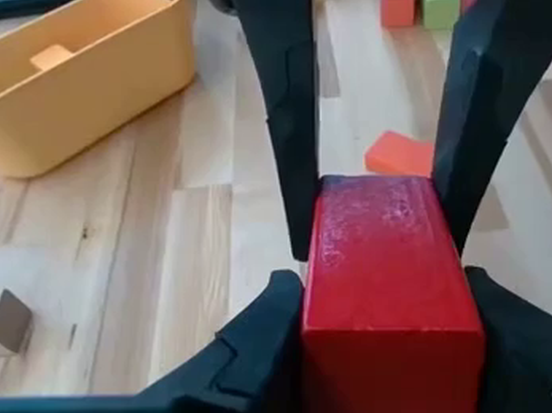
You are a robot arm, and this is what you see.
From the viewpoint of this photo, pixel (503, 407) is 7.4 centimeters away.
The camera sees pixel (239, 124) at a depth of 41.5 centimeters.
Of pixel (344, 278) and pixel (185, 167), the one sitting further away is pixel (185, 167).
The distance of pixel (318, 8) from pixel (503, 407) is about 49.0 centimeters.
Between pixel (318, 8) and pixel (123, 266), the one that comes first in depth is pixel (123, 266).
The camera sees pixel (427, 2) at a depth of 44.1 centimeters.
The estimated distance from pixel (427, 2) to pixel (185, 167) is 25.4 centimeters.
